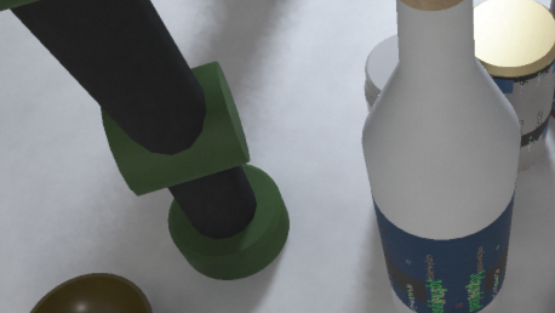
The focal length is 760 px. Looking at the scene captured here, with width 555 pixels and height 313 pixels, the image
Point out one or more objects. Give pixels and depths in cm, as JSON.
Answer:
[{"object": "bottle", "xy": [441, 142], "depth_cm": 31.9}]

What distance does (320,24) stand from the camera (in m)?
0.667

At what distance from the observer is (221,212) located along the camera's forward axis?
501 mm

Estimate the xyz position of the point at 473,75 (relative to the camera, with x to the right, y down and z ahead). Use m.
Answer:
(0.081, -0.034, 0.309)

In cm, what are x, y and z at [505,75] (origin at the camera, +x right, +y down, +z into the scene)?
(13.8, -4.9, 45.1)

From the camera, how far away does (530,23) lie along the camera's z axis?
465 millimetres

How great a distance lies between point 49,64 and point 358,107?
28.4 centimetres

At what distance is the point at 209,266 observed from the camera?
0.528 metres

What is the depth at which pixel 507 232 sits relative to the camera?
0.397 m

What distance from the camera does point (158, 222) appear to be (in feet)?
1.932

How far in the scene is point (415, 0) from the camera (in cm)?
26.9

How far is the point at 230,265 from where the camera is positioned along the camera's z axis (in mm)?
524
